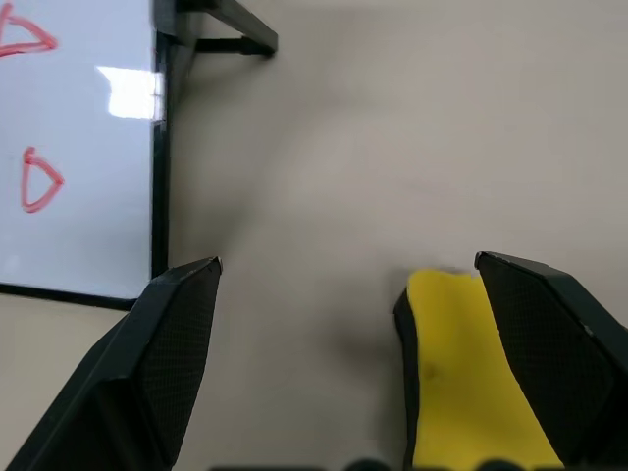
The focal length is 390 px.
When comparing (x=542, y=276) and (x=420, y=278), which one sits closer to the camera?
(x=542, y=276)

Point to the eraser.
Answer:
(460,382)

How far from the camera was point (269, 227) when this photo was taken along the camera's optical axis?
154mm

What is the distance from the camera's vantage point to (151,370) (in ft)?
0.20

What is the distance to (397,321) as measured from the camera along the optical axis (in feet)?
0.47

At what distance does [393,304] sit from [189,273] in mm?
90

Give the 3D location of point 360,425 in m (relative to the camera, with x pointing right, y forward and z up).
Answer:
(0.018, 0.134, -0.066)

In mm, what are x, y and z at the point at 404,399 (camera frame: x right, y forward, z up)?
(33, 133, -57)

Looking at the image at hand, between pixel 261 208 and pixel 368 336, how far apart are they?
2.54 inches

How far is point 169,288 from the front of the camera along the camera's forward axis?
0.243 feet

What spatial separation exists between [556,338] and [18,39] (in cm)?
18.4

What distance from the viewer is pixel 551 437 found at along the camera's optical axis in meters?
0.07

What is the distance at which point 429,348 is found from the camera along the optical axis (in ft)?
0.39

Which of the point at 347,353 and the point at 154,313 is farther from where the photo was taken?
the point at 347,353

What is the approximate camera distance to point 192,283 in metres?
0.08

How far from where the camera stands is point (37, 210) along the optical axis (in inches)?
5.69

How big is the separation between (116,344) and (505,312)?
0.268ft

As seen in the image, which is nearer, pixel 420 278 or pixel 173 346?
pixel 173 346
